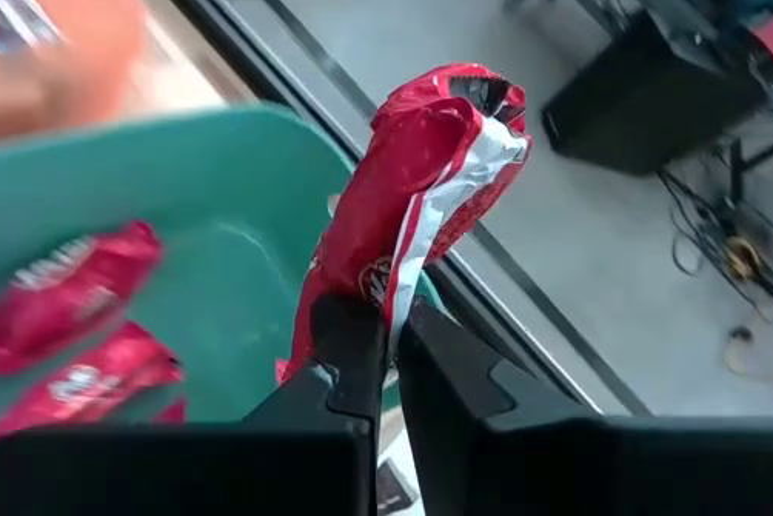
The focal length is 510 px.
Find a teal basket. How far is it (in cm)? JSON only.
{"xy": [227, 176], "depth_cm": 24.7}
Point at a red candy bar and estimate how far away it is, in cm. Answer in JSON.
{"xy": [73, 290], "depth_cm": 20.7}
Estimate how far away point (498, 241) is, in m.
1.717
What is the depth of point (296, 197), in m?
0.254
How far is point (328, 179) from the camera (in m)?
0.239
